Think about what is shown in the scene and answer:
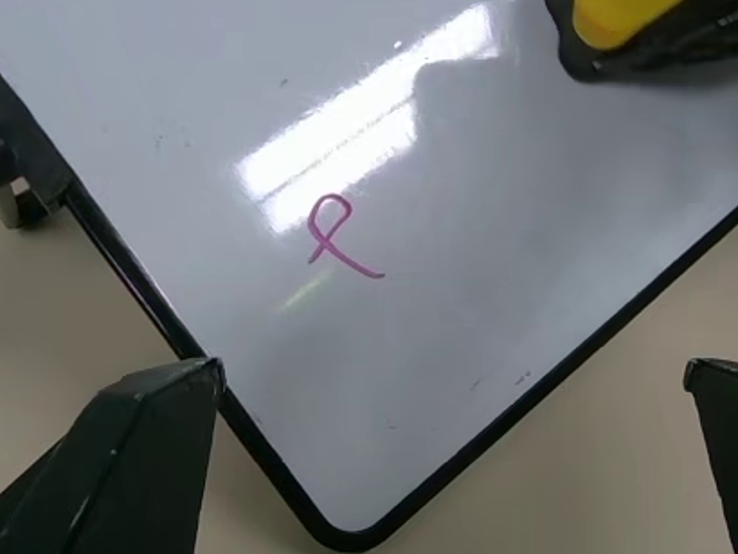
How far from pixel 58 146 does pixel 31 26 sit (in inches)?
1.12

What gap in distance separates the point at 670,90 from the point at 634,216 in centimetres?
4.5

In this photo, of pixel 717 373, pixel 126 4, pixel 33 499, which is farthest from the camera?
pixel 126 4

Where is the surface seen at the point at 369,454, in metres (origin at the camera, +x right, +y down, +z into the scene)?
(0.000, 0.043, 0.171)

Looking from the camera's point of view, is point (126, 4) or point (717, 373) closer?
point (717, 373)

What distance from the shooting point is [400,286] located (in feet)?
0.595

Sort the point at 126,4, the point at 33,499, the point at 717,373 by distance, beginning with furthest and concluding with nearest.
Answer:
the point at 126,4 → the point at 717,373 → the point at 33,499

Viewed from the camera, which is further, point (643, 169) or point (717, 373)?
point (643, 169)

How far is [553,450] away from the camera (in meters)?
0.184

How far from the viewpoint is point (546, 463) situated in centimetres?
18.2

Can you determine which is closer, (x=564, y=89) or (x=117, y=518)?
(x=117, y=518)

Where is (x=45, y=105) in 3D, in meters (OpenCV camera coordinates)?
(-0.072, -0.038, 0.164)

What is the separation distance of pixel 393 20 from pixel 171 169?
72mm

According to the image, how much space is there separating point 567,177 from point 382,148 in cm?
5.6

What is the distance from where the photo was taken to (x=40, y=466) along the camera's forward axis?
0.221 ft

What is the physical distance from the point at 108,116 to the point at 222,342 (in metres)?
0.058

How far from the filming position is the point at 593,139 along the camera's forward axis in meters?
0.207

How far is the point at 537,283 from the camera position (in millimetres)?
193

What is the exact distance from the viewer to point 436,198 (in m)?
0.188

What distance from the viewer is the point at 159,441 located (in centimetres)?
7.8

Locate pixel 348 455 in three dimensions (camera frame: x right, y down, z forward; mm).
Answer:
(-5, 43, 170)

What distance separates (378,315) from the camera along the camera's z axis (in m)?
0.178

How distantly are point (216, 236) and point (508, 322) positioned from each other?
0.257 feet
